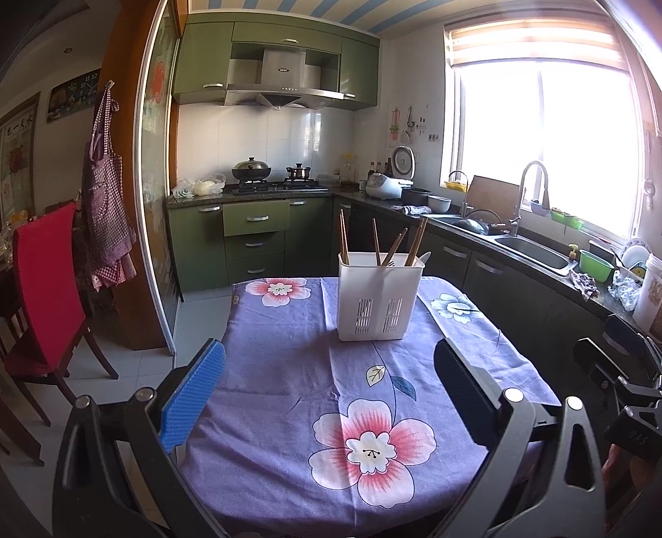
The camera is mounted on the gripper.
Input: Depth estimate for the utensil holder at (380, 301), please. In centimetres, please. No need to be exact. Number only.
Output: 43
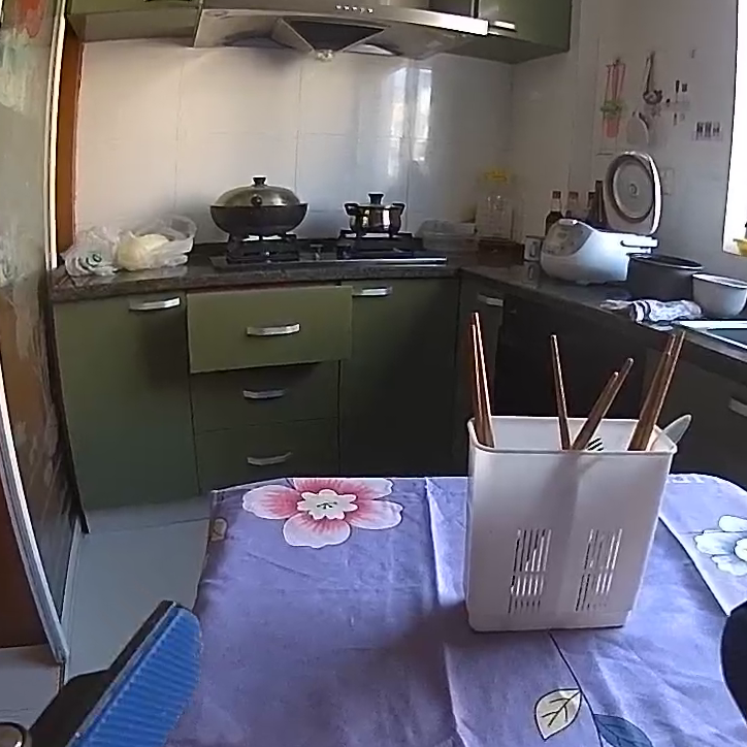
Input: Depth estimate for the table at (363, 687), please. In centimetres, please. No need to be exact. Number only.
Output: 41
